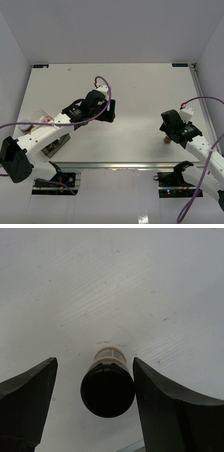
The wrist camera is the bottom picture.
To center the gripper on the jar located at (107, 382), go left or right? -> Right
